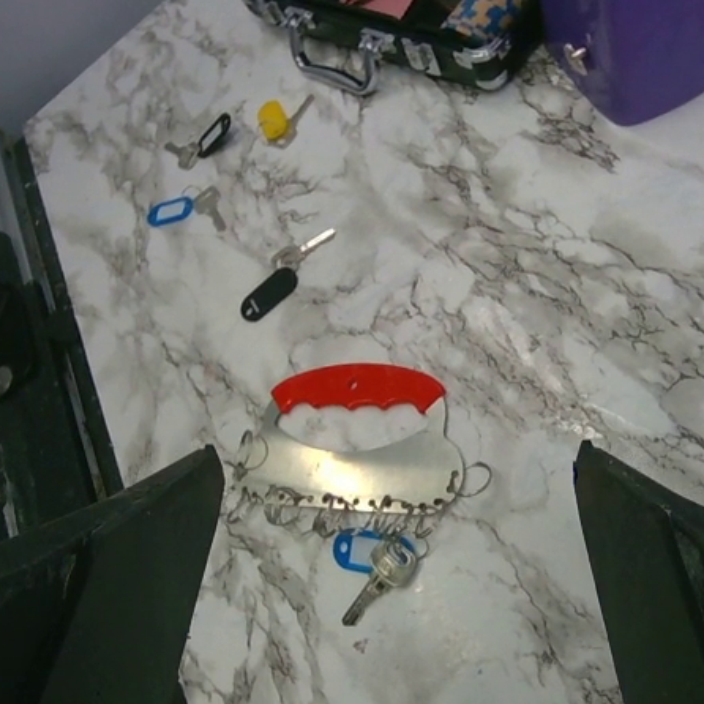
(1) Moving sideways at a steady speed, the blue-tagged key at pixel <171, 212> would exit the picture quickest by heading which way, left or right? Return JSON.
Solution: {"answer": "left"}
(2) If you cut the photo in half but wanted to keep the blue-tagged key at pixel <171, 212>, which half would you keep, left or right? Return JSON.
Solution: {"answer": "left"}
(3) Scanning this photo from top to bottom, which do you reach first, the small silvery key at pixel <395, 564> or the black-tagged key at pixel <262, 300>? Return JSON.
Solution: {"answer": "the black-tagged key"}
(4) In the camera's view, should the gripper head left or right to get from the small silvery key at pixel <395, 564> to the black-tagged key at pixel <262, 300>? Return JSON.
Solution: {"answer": "left"}
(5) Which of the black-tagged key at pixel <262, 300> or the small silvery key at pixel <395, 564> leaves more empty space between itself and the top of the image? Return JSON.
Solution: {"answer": "the small silvery key"}
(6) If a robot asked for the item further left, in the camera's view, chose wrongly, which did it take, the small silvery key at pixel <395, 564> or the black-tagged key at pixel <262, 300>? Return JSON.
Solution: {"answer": "the small silvery key"}
